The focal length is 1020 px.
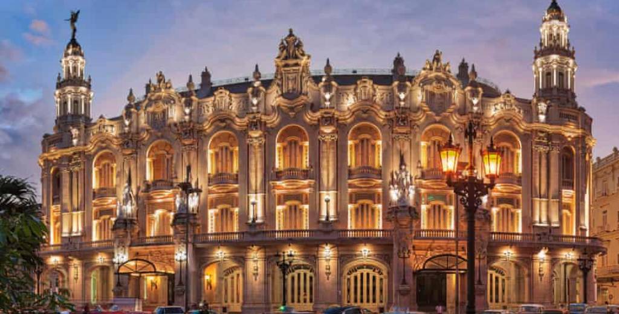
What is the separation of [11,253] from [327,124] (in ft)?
206

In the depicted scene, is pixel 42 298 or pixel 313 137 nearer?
pixel 42 298

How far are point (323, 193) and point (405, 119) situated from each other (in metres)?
8.45

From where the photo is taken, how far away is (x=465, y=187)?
96.2 feet

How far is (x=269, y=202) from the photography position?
7988 centimetres

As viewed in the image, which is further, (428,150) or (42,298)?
(428,150)

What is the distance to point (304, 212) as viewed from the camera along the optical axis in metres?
79.6

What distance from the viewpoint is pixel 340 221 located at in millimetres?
78000

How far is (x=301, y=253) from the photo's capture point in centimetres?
7738

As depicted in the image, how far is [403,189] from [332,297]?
963cm

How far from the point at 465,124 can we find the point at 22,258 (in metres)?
63.9

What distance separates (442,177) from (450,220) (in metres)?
3.38

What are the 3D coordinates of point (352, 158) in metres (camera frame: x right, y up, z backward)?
(3.37, -0.12, -79.50)

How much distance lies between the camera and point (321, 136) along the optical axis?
7862cm

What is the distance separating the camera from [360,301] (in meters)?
76.8

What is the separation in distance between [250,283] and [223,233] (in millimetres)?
4380

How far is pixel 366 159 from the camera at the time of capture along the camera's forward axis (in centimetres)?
7912

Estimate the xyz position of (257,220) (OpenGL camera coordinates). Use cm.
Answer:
(-403, -493, -7944)

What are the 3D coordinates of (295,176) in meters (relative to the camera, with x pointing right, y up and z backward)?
(-1.06, -1.48, -79.06)

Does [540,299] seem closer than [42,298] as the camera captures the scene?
No

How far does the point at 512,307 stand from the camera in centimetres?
7919
